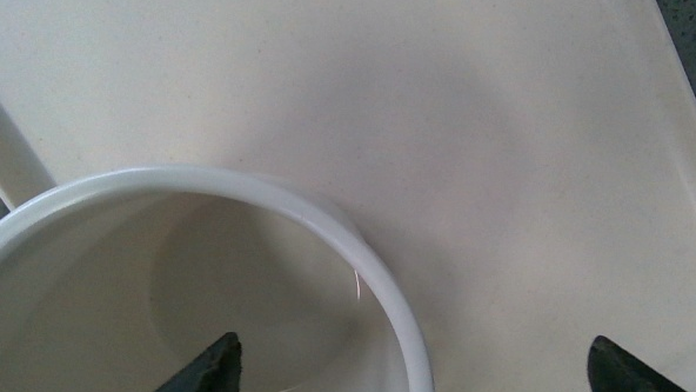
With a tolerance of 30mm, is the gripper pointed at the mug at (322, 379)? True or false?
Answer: False
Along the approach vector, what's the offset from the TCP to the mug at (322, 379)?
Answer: 48mm or so.
